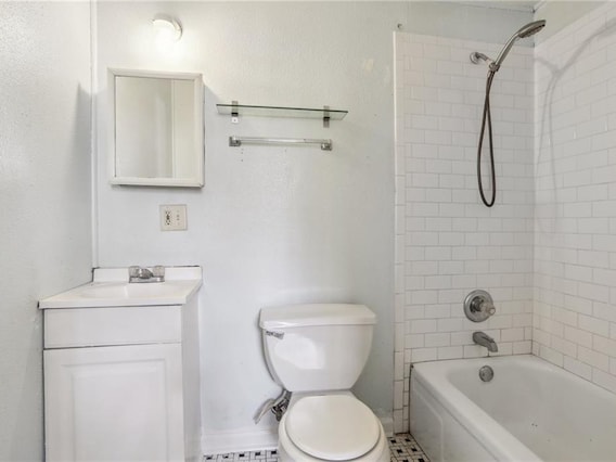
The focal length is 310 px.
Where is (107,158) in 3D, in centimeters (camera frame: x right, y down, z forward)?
(-88, -32, 137)

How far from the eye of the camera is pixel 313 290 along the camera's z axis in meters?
1.52

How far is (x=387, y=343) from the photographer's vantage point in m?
1.56

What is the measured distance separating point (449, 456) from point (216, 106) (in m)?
1.80

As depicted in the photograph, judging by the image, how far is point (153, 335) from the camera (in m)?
1.06

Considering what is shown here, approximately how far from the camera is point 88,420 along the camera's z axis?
105 centimetres

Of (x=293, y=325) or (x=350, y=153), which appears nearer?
(x=293, y=325)

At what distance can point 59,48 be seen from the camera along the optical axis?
118cm

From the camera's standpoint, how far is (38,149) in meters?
1.07

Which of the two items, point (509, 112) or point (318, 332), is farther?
point (509, 112)

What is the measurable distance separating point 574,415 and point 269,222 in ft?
5.35

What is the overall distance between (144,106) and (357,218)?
1.10 m

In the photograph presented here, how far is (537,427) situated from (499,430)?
676mm

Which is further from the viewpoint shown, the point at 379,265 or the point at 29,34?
the point at 379,265

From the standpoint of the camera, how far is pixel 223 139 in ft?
4.80

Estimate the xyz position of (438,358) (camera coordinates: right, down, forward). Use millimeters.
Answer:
(678, 660, 1586)

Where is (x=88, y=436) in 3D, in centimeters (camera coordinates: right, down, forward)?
(-74, 69, 105)

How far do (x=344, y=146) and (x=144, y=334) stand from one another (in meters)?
1.16

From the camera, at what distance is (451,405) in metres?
1.21

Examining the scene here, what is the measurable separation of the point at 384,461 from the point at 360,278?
0.77 metres

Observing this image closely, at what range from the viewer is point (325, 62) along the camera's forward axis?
4.97ft
